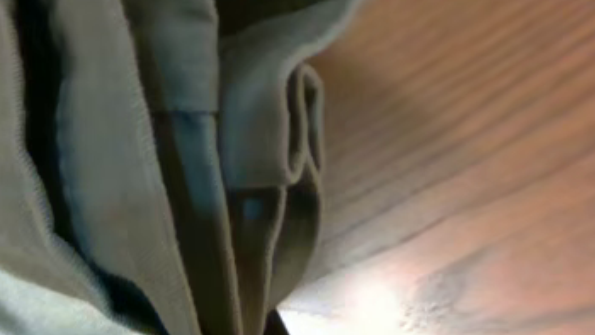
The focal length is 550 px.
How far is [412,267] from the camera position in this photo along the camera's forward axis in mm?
206

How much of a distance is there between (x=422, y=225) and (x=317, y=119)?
0.056 meters

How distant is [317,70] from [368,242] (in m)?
0.065

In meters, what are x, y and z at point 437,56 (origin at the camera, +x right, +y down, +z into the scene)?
(0.044, -0.036, 0.182)

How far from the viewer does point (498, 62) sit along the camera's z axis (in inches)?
7.29

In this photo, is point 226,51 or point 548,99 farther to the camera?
point 548,99

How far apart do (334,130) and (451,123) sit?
0.039 meters

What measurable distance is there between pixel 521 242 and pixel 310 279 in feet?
0.252

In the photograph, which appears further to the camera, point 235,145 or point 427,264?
point 427,264

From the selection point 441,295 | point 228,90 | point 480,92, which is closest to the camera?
point 228,90

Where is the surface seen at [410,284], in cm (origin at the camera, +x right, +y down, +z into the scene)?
(4.0, 4.2, 20.9)

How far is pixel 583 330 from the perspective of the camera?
0.226 m

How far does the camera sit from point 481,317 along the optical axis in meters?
0.218

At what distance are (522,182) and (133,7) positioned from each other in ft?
0.470

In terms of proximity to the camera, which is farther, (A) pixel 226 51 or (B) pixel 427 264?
(B) pixel 427 264

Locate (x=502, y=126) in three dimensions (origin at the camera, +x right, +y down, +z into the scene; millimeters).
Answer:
(68, -14, 193)

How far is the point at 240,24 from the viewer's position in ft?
0.562

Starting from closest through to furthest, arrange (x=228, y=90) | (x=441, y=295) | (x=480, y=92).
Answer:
(x=228, y=90), (x=480, y=92), (x=441, y=295)

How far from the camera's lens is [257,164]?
16.6 cm

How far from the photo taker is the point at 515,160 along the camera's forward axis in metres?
0.198

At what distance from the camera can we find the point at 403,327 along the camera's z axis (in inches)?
8.46

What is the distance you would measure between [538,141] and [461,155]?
2.6 centimetres

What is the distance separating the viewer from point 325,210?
0.194 m
